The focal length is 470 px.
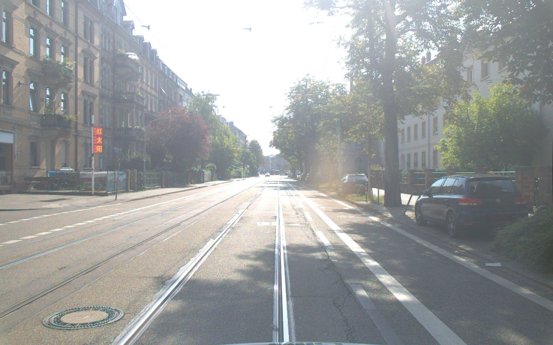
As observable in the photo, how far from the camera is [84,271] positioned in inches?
301

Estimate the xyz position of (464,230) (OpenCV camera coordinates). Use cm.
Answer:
(432, 137, 1097)

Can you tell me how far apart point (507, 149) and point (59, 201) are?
25589 millimetres

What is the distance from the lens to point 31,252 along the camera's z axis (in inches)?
377

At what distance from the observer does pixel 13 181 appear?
29822 millimetres

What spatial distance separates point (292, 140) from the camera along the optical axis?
67.8 meters

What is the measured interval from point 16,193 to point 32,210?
9838 millimetres

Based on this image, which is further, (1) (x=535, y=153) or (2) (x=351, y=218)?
(1) (x=535, y=153)

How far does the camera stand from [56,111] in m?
36.0

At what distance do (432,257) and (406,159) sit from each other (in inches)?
1833

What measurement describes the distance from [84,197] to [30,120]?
727 cm

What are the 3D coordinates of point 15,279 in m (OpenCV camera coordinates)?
(-4.06, 1.60, 7.09)

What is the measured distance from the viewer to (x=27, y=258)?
880cm

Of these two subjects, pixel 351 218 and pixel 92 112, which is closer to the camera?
pixel 351 218

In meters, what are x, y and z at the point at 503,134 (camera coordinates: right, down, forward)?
(12.15, -1.83, 25.33)

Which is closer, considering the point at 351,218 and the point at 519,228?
the point at 519,228

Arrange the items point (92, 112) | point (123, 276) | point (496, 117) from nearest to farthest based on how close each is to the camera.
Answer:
point (123, 276) < point (496, 117) < point (92, 112)

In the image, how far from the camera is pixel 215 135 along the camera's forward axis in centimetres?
7303

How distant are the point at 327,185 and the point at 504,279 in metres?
37.7

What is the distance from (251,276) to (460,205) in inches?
237

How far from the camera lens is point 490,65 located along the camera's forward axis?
938cm

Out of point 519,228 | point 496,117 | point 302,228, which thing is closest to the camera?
point 519,228

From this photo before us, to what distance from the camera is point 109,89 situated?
4740 centimetres
